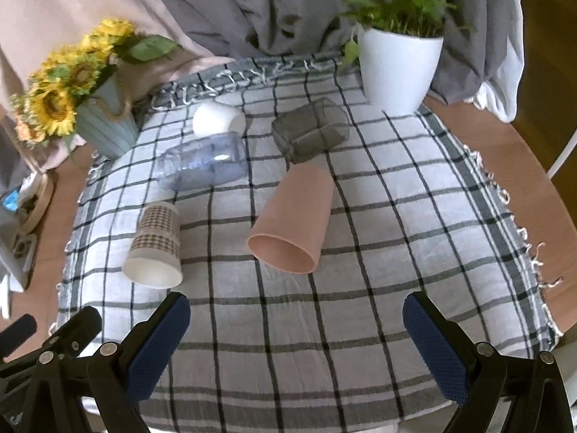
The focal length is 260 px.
**Suppose this photo were printed on window glass so it reads correctly from indoors. Seen from outdoors, is the pink cup at (292, 225) to the left or right of the sunflower vase at (103, 124)?**
left

**If a divider were set up midway between the sunflower vase at (103, 124) and the small white cup at (219, 119), which compartment would the small white cup at (219, 119) end up in, from the camera's view: right or left?**
right

**If you rotated this photo by 180 degrees, would the checked paper cup at (155, 244) be the lower of the two, compared with the small white cup at (219, 119)?**
no

**Suppose you stand behind the camera facing the same way. Which shoulder, left or right, is the checked paper cup at (155, 244) closer to?**
left

**If this photo were printed on thin paper and viewed through the back against a light, would the pink cup at (292, 225) appear to the right or left of the checked paper cup at (155, 244)?**
left

**I want a half-size crop that includes the white plant pot at (397, 69). Which half do I discard, left or right?**
left

